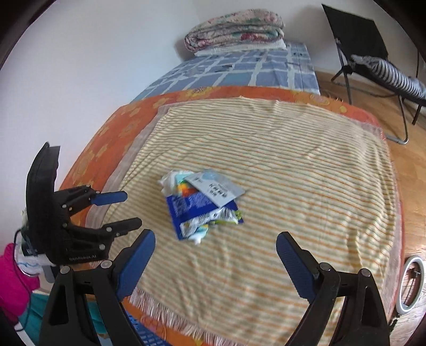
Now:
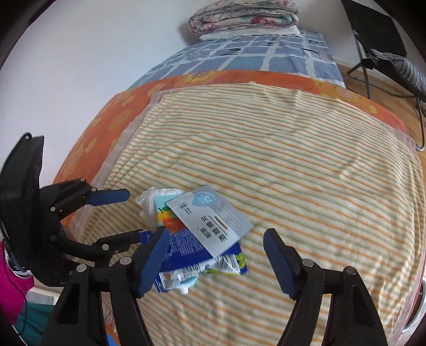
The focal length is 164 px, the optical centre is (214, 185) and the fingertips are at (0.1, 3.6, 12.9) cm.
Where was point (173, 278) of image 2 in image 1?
[191, 225]
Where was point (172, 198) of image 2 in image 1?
[188, 175]
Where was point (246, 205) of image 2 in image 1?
[239, 179]
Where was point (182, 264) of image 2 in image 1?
[198, 213]
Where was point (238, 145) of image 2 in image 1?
[231, 142]
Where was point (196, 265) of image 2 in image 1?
[207, 213]
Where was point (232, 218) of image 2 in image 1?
[230, 186]
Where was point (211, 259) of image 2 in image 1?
[217, 209]
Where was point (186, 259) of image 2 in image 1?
[200, 210]
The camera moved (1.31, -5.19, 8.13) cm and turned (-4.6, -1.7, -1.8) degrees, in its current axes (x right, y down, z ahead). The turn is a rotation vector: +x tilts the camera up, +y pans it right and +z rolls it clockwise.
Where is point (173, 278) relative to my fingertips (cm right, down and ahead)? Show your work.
In image 1: (191, 225)
Lens distortion: too large to triangulate
Estimated depth ≈ 13.2 cm
Right of the camera ≈ -3.8 cm
Down from the camera ≈ 8.7 cm
Offset = (right, down, depth) − fingertips = (-3.8, 8.7, 13.2) − (0.1, 3.6, 12.9) = (-3.9, 5.1, 0.3) cm
Between the fingers? no
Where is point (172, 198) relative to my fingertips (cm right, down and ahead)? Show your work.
In image 1: (188, 175)
Lens distortion: small
With the camera's turn undone = (188, 175) rotated by (4.6, 1.7, 1.8) degrees = (193, 161)
Parallax in y = 161 − 198 = -37 px
Pixels from centre = 161 − 185 = -24 px
Depth = (focal length × move down − pixels from centre × move ahead) / parallax = (164 × (-5.19) − (-24) × 8.13) / (-37) = (-851.16 − (-195.12)) / (-37) = -656.04 / (-37) = 17.7 cm
Right of the camera = (x − centre x) × depth / focal length = (172 − 214) × 17.7 / 164 = -4.5 cm
Down from the camera = (y − centre y) × depth / focal length = (198 − 185) × 17.7 / 164 = 1.4 cm
Offset = (right, down, depth) − fingertips = (-4.5, 1.4, 17.7) − (0.1, 3.6, 12.9) = (-4.6, -2.2, 4.8) cm
Between the fingers? no
